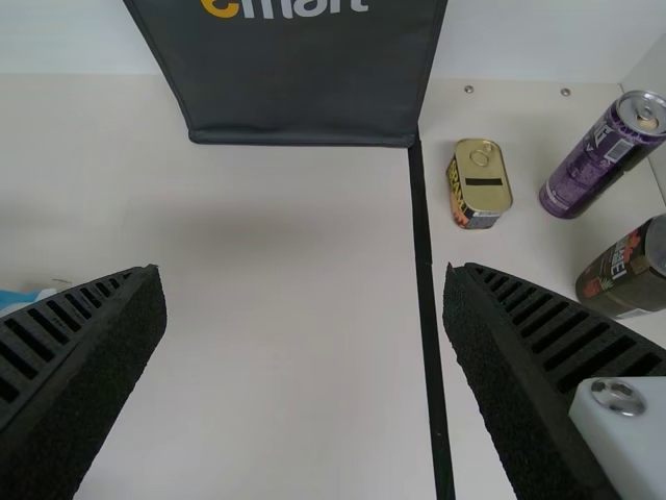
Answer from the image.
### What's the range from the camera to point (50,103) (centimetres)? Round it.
56 centimetres

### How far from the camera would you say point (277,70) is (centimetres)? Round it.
43 centimetres

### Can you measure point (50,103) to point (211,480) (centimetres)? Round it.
54 centimetres

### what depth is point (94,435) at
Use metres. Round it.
0.08 metres

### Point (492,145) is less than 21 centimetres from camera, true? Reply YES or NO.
NO

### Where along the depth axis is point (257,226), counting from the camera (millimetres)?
489 millimetres

